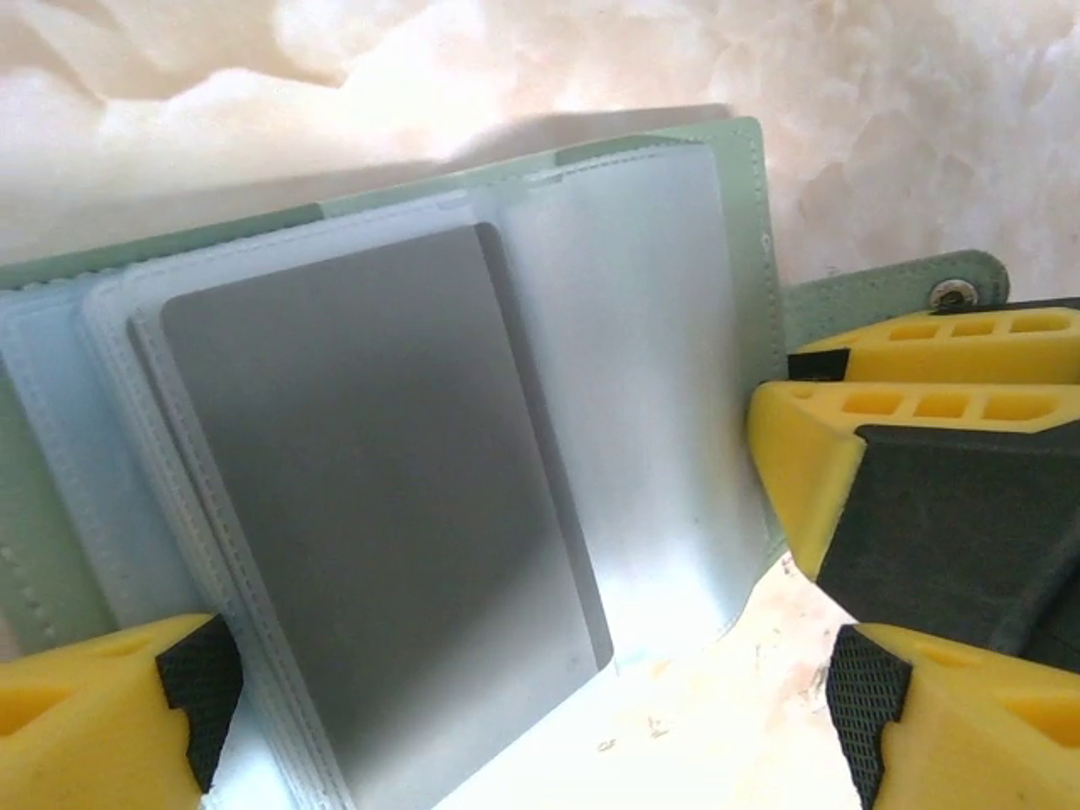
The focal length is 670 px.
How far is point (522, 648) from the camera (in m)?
0.12
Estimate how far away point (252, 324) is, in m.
0.09
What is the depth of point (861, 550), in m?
0.12
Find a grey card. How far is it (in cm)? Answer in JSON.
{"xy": [361, 387], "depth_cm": 9.7}
